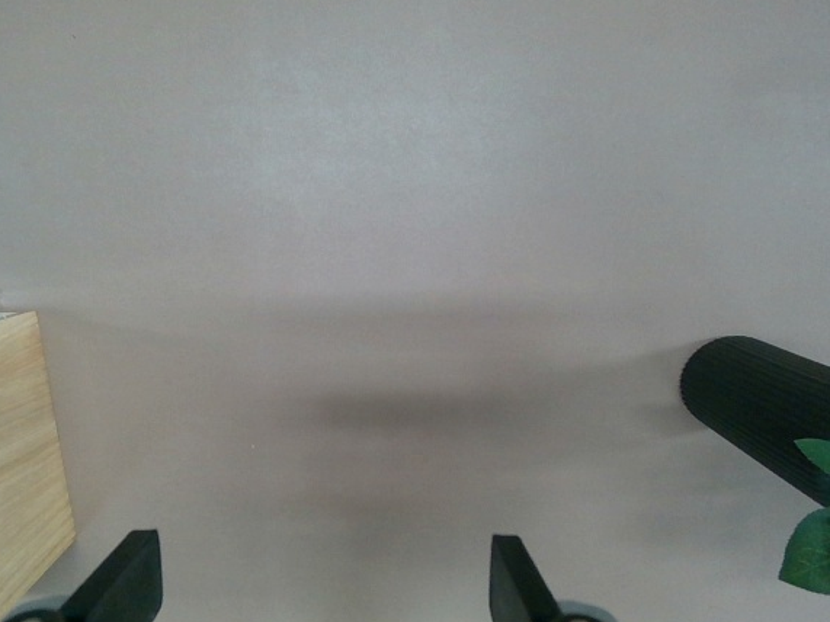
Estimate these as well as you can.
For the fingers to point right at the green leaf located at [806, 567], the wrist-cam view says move down.
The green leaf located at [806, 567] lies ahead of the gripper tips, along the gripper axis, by 150 mm.
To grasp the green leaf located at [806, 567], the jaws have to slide right.
